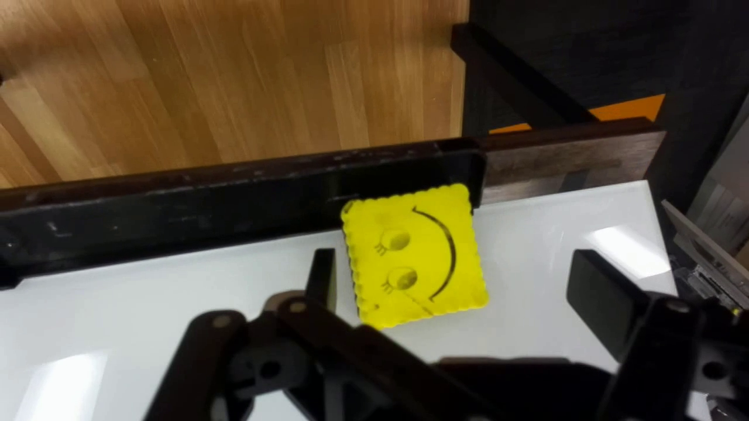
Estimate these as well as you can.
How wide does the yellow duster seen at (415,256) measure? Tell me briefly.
Something like 5.1 cm.
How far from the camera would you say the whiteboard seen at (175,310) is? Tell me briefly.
17.9 cm from the camera.
